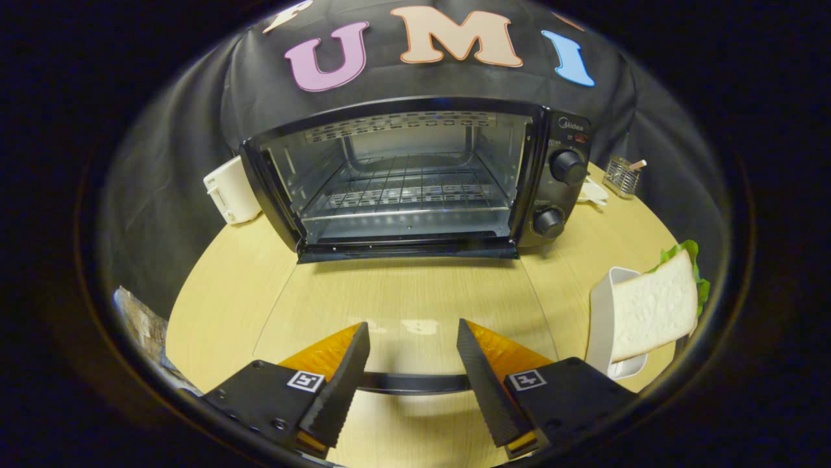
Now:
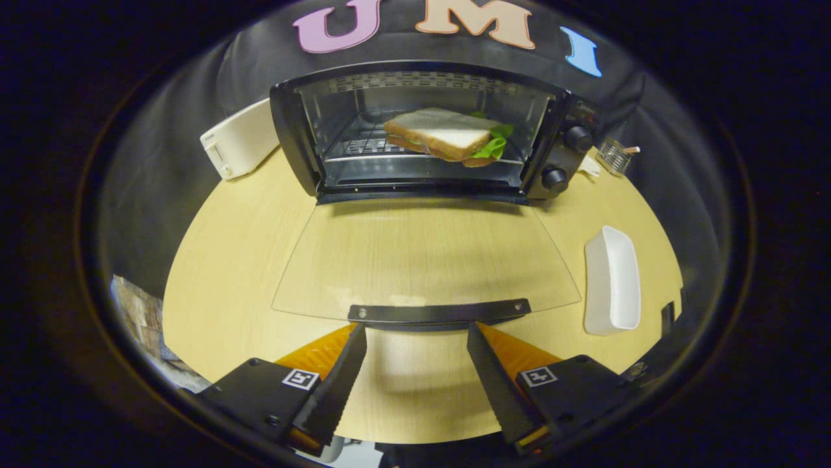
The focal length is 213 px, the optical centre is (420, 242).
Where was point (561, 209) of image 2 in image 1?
[563, 252]
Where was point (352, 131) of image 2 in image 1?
[341, 182]
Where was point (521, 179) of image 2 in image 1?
[509, 227]
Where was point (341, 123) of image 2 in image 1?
[324, 175]
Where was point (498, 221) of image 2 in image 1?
[485, 279]
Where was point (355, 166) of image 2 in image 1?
[336, 222]
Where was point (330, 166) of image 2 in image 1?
[310, 224]
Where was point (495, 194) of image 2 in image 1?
[481, 247]
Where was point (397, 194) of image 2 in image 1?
[375, 253]
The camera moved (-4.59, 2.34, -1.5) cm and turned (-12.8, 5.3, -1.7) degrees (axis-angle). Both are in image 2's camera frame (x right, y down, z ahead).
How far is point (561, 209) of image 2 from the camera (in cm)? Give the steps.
Same point in image 1: (563, 252)
Lens distortion: too large to triangulate
Depth: about 27.0 cm
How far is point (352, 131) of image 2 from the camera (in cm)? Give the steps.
Same point in image 1: (341, 182)
Lens distortion: too large to triangulate
Depth: about 29.1 cm
